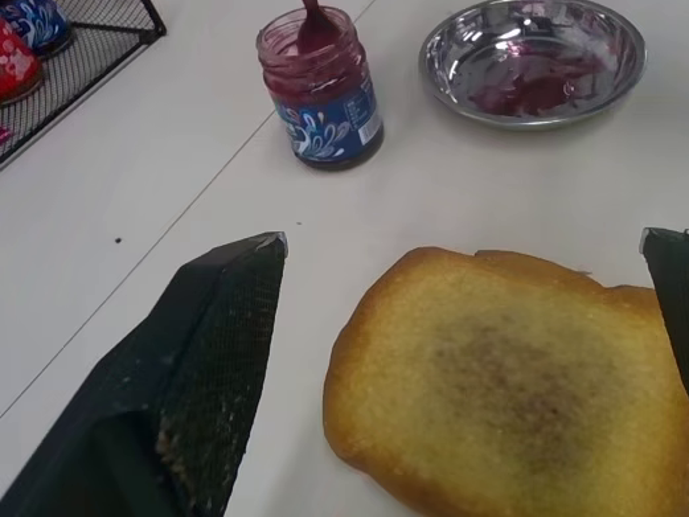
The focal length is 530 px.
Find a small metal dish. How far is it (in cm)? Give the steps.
Pixel: (532, 58)
Edges: (419, 62), (644, 62)
Size in pixels = 644 - 419 = 225 px
True size ≈ 13.8 cm
Distance from the camera = focal length · true size / size in pixels = 530 · 13.8 / 225 = 32.5 cm
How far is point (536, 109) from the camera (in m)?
0.324
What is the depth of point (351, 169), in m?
0.315
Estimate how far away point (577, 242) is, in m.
0.261
